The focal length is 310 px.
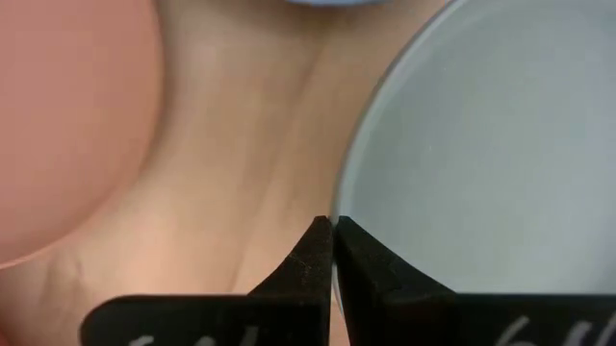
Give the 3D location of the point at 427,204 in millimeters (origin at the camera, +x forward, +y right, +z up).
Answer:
(133, 52, -13)

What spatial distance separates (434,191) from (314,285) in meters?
0.09

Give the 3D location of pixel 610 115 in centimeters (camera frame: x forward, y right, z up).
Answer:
(13.9, 13.6, 2.6)

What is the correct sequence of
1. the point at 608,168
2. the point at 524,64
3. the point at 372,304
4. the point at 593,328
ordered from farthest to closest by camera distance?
the point at 608,168 > the point at 524,64 > the point at 372,304 > the point at 593,328

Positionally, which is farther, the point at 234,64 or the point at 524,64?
the point at 234,64

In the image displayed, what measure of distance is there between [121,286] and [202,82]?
0.12 meters

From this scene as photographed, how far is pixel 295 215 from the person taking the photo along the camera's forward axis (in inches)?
6.87

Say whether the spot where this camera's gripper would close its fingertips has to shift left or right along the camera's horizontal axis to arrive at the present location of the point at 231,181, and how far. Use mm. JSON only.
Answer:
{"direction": "left", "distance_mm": 50}

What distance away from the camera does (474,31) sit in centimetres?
11.6

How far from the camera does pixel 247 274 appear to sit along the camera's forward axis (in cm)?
17.7

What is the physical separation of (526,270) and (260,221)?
0.14m

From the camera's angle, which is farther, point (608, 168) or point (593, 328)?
point (608, 168)

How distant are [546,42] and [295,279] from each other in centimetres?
13.6

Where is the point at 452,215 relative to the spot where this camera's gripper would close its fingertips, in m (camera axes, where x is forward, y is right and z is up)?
(0.028, 0.054, 0.000)

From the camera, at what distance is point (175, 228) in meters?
0.16

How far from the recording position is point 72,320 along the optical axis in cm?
16.3

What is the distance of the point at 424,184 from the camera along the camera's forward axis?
131 mm

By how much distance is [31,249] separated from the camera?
0.494ft

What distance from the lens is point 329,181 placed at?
0.17 metres

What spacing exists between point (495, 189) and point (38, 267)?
0.22 m

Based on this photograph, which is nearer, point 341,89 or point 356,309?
point 356,309

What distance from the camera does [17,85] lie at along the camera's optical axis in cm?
13.5

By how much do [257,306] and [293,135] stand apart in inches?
5.26

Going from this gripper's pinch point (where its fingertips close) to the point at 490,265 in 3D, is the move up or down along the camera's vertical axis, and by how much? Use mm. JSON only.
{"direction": "down", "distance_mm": 25}

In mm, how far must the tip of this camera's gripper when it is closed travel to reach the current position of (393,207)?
33

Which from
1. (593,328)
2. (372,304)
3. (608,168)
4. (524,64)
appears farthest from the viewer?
(608,168)

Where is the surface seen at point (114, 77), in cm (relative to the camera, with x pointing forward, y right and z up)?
(14.1, -8.8, 4.4)
